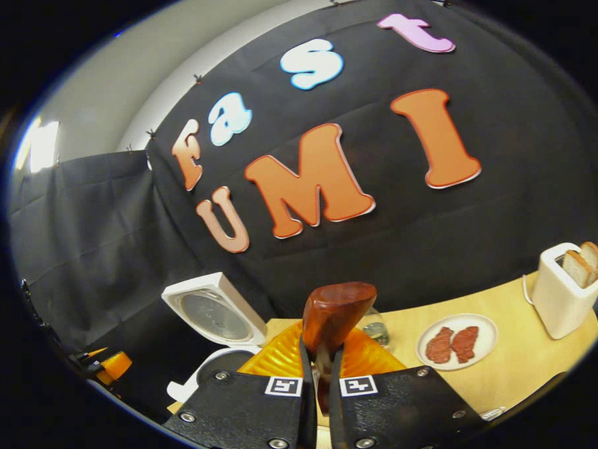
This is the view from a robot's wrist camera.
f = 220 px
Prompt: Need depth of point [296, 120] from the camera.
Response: 58.5 centimetres

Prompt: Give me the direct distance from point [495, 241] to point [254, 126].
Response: 89.1 centimetres

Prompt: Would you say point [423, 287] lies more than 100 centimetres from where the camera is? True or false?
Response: false

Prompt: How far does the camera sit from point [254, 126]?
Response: 65.7 centimetres

